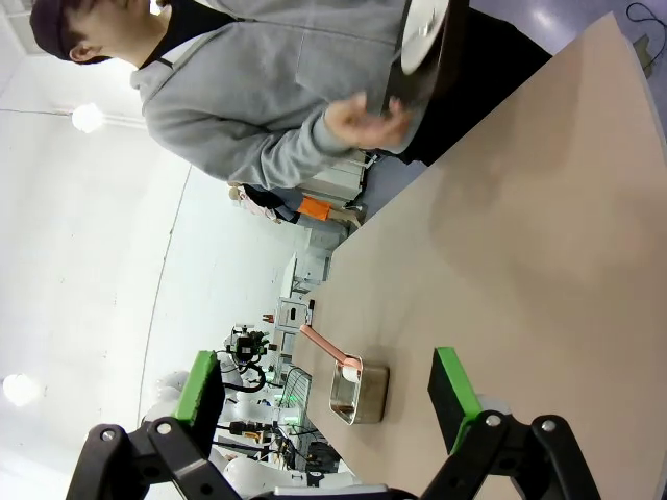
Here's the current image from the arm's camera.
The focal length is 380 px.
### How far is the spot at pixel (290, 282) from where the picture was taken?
about 435 cm

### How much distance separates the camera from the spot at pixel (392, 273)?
about 76 cm

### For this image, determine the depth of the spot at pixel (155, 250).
about 444 cm

